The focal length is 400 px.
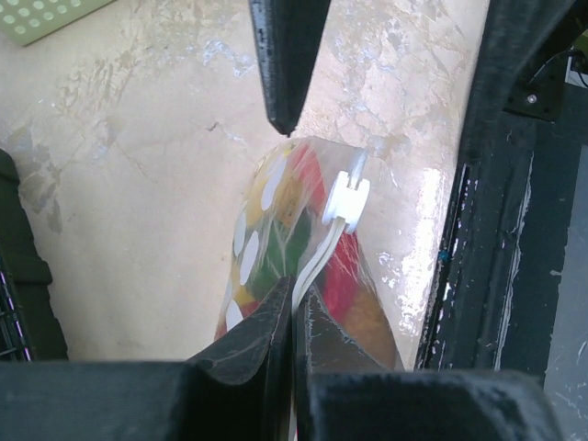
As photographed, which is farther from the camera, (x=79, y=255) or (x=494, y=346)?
(x=79, y=255)

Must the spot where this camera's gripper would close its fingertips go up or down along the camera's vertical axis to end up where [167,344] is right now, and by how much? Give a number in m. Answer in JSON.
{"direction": "down", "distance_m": 0.090}

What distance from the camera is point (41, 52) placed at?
1.410 feet

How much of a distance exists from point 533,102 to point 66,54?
0.499 m

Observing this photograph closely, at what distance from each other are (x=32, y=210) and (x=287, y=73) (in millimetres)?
384

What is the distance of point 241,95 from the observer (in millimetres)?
421

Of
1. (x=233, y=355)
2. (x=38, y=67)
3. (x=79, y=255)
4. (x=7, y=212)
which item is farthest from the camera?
(x=38, y=67)

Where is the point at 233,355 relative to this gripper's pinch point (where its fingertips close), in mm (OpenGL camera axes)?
(-14, -2, 67)

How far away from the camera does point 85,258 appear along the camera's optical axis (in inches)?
15.34

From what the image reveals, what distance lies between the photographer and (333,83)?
424 millimetres

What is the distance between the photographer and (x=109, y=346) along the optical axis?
37.4 cm

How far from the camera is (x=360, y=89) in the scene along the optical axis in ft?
1.387

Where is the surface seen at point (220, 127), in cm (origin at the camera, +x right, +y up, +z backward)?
(-7.5, 9.6, -41.4)

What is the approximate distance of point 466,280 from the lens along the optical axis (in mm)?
379

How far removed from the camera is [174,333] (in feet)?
1.236

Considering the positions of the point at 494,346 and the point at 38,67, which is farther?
the point at 38,67

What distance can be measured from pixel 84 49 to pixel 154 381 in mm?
488

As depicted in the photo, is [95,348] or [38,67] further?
[38,67]

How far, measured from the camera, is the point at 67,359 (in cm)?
36.4

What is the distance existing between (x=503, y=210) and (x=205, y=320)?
1.035 ft

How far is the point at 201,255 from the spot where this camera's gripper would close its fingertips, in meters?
0.259

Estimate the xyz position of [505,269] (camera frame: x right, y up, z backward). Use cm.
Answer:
(21.0, -4.9, -38.0)

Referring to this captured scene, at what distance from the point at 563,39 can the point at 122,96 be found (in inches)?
18.05

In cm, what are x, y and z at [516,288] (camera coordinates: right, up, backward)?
(22.0, -6.7, -37.5)

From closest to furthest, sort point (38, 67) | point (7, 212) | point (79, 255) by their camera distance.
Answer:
1. point (7, 212)
2. point (79, 255)
3. point (38, 67)

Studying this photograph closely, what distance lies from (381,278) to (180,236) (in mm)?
201

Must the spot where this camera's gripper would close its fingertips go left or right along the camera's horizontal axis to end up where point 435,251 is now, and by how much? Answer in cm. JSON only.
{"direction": "right", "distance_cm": 14.1}
